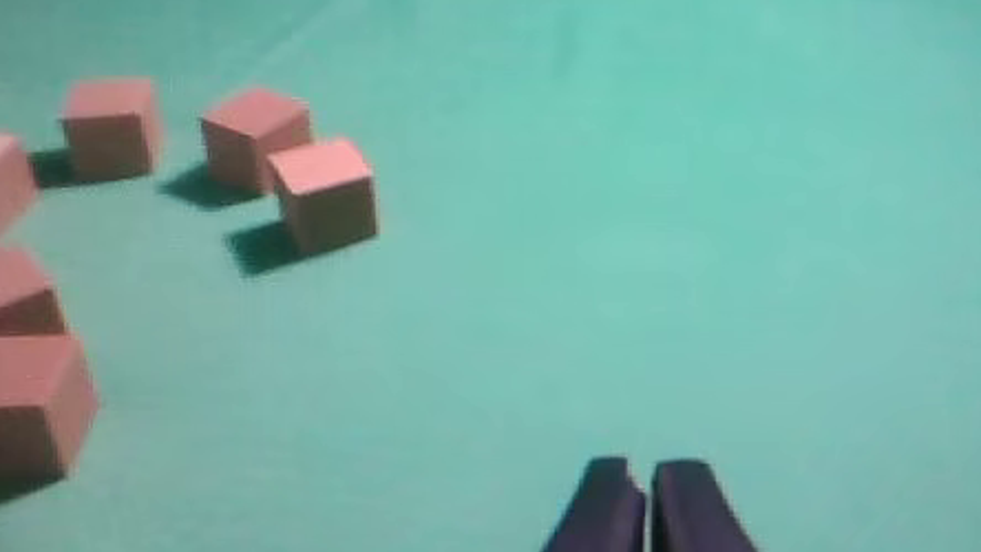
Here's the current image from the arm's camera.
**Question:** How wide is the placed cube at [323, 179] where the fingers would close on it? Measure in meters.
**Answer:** 0.033 metres.

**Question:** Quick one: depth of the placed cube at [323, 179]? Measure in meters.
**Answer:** 0.397 metres.

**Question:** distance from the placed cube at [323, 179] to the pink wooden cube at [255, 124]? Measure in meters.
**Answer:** 0.054 metres.

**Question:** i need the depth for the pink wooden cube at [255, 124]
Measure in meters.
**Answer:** 0.429 metres.

